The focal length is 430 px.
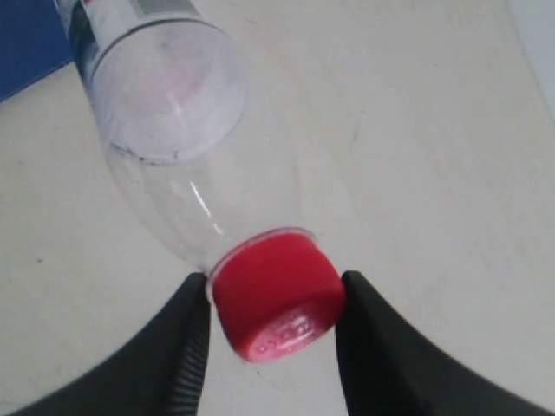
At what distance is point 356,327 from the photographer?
92 millimetres

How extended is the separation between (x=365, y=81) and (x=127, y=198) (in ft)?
0.680

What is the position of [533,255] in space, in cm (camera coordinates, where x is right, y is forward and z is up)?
(26.1, 43.7, -6.6)

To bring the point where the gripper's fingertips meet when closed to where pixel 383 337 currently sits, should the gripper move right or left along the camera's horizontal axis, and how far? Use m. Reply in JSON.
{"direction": "right", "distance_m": 0.021}

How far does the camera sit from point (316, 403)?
0.331 m

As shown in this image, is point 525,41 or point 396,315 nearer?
point 396,315

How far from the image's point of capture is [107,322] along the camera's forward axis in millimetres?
269

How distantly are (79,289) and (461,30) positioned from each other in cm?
37.9

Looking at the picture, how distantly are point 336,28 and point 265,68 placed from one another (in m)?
0.072

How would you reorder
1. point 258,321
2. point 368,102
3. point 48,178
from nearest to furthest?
point 258,321 → point 48,178 → point 368,102

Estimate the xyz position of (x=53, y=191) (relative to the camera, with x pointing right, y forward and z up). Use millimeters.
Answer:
(-133, 256, -1)

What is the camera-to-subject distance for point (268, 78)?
31.4cm

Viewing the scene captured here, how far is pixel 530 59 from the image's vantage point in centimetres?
42.8

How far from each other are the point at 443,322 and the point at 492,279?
7.2cm

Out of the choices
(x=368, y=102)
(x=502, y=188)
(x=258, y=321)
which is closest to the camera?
(x=258, y=321)

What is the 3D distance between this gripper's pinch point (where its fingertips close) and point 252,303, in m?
0.030

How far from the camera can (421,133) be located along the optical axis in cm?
37.5

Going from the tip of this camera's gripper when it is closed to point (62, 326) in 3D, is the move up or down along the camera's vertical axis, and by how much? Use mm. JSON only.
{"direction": "down", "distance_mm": 50}

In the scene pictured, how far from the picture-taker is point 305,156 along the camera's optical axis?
1.073ft

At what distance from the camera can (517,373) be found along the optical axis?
42.6 cm

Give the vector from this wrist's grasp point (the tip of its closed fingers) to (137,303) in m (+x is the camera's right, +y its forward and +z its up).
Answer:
(-0.089, 0.156, -0.041)

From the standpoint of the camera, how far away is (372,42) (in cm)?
35.2

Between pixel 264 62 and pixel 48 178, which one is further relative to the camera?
pixel 264 62

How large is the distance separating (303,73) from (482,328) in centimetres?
29.1

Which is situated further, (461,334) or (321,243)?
(461,334)

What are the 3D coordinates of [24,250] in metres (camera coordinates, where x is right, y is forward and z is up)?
(-0.146, 0.250, -0.035)

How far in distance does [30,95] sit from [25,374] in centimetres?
16.2
